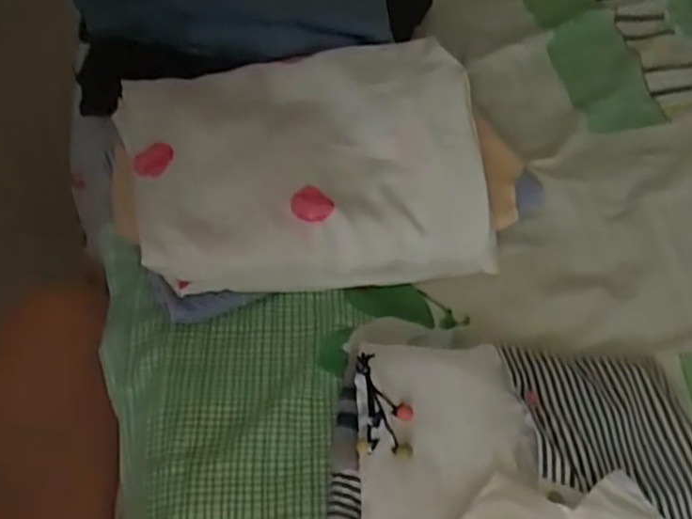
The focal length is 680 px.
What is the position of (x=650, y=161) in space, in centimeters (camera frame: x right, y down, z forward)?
(27.2, -8.8, 61.1)

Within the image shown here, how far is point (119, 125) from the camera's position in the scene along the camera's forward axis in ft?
1.721

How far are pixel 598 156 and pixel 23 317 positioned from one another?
723mm

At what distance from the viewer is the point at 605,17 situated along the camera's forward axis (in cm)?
74.6

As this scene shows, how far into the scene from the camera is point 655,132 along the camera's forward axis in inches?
25.28

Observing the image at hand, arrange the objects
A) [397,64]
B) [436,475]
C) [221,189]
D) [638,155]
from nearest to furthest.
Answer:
[436,475], [221,189], [397,64], [638,155]

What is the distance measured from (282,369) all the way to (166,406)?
76 millimetres

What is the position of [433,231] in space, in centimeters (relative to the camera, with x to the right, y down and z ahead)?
(6.1, -1.9, 47.4)

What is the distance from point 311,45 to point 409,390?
306 millimetres

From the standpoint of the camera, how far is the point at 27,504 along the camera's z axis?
461 millimetres

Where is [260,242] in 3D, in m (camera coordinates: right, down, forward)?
(-0.056, -0.011, 0.449)

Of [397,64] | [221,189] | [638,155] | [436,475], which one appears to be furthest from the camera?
[638,155]

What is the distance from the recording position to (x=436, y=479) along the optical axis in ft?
1.263

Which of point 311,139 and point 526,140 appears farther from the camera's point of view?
point 526,140

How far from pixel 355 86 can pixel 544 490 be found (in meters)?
0.318

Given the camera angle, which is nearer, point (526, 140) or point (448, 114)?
point (448, 114)

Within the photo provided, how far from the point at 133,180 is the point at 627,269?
37.6 centimetres

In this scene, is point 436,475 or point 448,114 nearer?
point 436,475

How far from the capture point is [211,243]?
0.440 meters

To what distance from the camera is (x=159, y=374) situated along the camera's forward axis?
0.444 metres

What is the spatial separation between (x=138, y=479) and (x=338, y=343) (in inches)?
5.99

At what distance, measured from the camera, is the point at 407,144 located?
0.506 m

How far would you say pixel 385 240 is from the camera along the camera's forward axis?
47.4 cm
